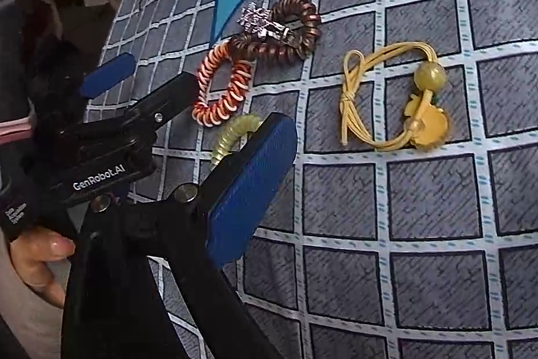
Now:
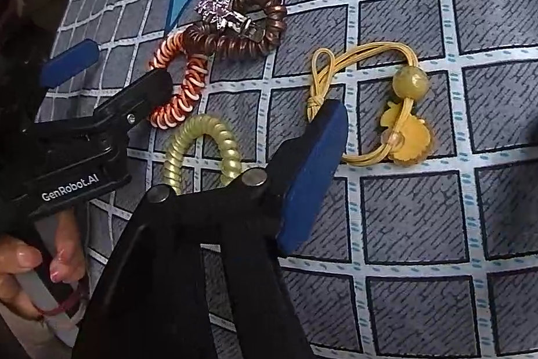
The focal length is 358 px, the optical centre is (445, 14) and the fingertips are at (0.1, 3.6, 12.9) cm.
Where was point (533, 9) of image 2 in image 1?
out of view
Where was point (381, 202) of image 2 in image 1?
[404, 184]
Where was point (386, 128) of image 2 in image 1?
[408, 117]
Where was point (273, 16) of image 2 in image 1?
[309, 24]
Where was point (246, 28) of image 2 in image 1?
[285, 36]
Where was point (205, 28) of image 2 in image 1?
[247, 37]
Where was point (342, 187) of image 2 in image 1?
[370, 172]
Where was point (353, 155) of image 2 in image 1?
[380, 142]
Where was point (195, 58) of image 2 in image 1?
[240, 64]
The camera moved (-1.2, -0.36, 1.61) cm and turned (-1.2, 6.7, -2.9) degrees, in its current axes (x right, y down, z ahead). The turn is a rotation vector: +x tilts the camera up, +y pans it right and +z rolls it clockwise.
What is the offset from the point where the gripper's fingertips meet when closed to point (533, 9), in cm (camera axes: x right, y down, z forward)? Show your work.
In image 1: out of view, so can't triangulate
Depth by eye ≈ 14.9 cm
Right of the camera = (x - centre x) · depth / focal length = (533 - 445) · 14.9 / 358 = 3.7 cm
Down from the camera = (y - centre y) · depth / focal length = (9 - 14) · 14.9 / 358 = -0.2 cm
From the fingertips = (right, down, depth) - fingertips = (3.7, -0.2, 14.9) - (0.1, 3.6, 12.9) = (3.6, -3.8, 2.0) cm
Between the fingers? no
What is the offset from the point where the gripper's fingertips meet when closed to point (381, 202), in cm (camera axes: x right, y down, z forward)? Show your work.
In image 1: (404, 184)
Lens distortion: too large to triangulate
Depth by eye ≈ 11.7 cm
Right of the camera ≈ -2.3 cm
Down from the camera ≈ 6.9 cm
From the fingertips = (right, down, depth) - fingertips = (-2.3, 6.9, 11.7) - (0.1, 3.6, 12.9) = (-2.4, 3.3, -1.2) cm
Between the fingers? no
